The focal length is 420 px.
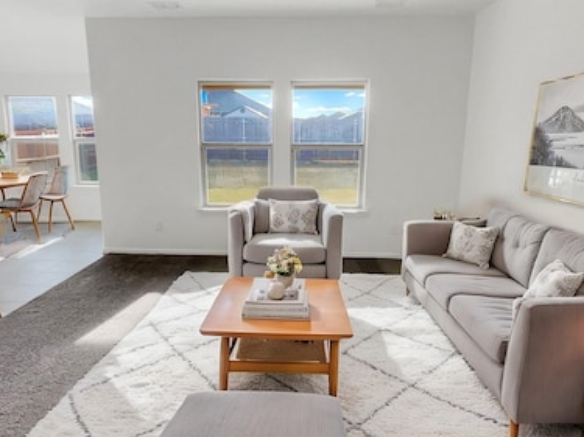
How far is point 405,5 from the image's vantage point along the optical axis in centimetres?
403

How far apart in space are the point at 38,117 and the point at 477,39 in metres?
6.52

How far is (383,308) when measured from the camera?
3509 mm

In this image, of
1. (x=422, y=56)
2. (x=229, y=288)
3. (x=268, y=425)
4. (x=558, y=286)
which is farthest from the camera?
(x=422, y=56)

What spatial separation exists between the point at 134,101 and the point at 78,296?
2.27 meters

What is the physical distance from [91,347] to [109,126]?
283 centimetres

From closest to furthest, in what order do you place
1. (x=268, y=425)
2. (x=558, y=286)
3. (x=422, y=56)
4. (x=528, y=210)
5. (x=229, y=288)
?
(x=268, y=425)
(x=558, y=286)
(x=229, y=288)
(x=528, y=210)
(x=422, y=56)

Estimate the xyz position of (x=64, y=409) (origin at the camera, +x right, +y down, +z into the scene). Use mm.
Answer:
(-1192, 1000, 2188)

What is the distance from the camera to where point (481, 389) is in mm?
2430

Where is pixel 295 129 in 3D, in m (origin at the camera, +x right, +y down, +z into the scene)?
(0.03, -1.04, 4.85)

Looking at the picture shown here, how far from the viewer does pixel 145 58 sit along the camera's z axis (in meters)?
4.62

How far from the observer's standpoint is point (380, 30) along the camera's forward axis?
4478 mm

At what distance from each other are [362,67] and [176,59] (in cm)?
207

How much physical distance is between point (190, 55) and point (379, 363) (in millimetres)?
3761

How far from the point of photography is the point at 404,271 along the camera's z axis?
3.77 m

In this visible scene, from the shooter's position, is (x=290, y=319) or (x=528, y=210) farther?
(x=528, y=210)

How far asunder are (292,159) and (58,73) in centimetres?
428

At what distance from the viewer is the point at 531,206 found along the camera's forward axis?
3337 mm

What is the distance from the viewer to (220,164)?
4.98 metres

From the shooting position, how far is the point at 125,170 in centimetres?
490

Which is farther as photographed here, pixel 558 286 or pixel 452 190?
pixel 452 190

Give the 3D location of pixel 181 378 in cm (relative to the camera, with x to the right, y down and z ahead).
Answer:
(-66, 95, 248)
